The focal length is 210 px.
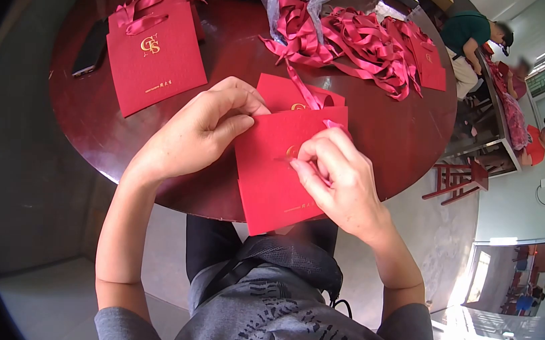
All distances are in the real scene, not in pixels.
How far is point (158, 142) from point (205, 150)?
0.130 ft

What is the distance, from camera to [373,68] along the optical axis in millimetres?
337

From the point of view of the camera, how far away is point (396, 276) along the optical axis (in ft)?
0.792

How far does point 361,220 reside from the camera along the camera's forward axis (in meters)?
0.190

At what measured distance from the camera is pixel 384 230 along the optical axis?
20.2cm

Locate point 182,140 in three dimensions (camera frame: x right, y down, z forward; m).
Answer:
(-0.069, -0.022, 0.145)

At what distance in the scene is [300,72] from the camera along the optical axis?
316 millimetres

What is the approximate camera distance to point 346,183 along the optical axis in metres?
0.178

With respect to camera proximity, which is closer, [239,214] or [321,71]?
[239,214]

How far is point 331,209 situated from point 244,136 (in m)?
0.115

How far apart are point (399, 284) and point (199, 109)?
1.175 feet

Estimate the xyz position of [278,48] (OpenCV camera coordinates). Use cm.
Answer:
(0.7, -20.4, 30.5)

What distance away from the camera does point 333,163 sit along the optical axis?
183 mm

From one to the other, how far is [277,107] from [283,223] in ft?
0.520

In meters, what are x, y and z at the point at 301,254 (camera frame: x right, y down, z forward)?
(0.057, 0.177, 0.400)

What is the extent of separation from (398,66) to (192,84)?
0.416 m

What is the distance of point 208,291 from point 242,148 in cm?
30.7

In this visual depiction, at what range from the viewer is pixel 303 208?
10.07 inches

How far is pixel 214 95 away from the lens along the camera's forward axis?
156 mm
